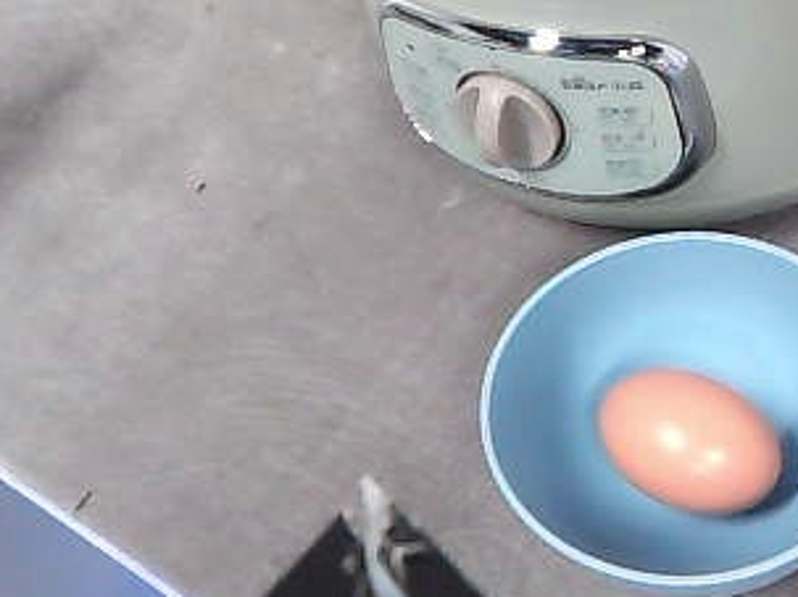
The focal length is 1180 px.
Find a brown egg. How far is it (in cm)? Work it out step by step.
Position in the image: (693, 437)
Edges: (604, 398), (774, 483)
Apparent size = √((774 - 604)² + (483 - 398)²) = 190 px
Physical size ≈ 5.8 cm
Depth = focal length × physical size / apparent size = 1180 × 5.8 / 190 = 36.0 cm
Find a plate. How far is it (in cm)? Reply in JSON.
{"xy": [564, 345], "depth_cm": 40.1}
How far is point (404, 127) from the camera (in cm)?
53.1
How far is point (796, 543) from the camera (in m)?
0.345
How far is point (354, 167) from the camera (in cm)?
52.7
